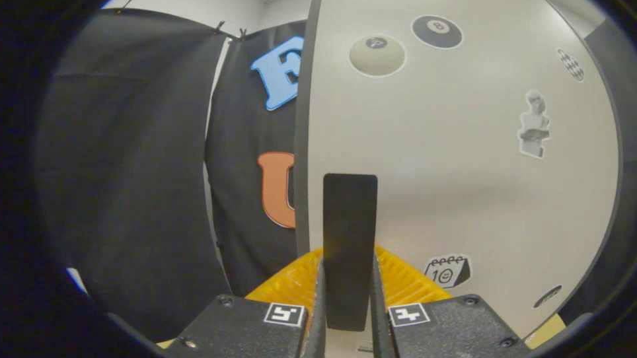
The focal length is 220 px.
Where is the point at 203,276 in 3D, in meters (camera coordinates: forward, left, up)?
(0.838, 0.569, -0.535)

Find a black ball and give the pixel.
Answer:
[438, 31]

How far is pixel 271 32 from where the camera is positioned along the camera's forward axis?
2.719 ft

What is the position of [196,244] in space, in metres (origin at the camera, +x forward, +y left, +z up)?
(0.834, 0.563, -0.338)

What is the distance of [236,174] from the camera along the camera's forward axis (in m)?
0.882

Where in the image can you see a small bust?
(534, 125)

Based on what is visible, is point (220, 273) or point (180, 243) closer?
point (180, 243)

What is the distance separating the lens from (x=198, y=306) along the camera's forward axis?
76.8 centimetres

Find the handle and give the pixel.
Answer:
[349, 235]

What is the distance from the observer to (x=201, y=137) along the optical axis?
0.865 meters

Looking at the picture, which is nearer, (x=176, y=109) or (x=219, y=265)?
(x=176, y=109)

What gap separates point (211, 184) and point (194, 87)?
1.707 ft

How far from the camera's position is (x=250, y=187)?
864mm

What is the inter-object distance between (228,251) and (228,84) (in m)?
0.905

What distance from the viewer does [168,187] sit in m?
0.739

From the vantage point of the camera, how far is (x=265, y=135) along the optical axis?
83.1 centimetres

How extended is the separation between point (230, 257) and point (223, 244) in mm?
85

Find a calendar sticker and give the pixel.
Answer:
(447, 270)

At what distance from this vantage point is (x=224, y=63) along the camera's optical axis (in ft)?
2.952

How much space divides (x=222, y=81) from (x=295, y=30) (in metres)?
0.451

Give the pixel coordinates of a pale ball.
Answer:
(378, 54)
